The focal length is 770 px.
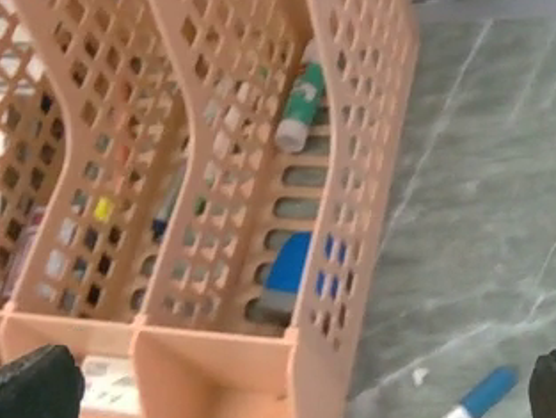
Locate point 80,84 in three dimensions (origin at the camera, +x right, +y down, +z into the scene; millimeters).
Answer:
(-115, -72, 472)

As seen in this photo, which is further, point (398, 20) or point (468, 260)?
point (398, 20)

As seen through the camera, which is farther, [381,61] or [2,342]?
[381,61]

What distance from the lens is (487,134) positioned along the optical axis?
47.5 centimetres

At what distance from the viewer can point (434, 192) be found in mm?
465

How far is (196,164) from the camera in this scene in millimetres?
425

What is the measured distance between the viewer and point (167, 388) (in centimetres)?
39.7

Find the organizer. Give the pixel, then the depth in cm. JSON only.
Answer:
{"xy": [279, 61], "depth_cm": 51.3}

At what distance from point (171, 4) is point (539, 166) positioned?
228mm

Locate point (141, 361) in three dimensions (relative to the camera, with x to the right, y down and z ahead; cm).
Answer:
(-6.6, 7.5, 37.7)

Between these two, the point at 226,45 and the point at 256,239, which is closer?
the point at 226,45

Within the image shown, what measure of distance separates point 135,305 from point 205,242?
7.9 cm

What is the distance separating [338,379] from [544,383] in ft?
0.901

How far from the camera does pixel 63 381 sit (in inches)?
5.59

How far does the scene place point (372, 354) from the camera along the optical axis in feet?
1.391

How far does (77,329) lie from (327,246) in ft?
0.442

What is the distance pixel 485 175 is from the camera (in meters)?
0.460

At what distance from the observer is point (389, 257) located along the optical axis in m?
0.452
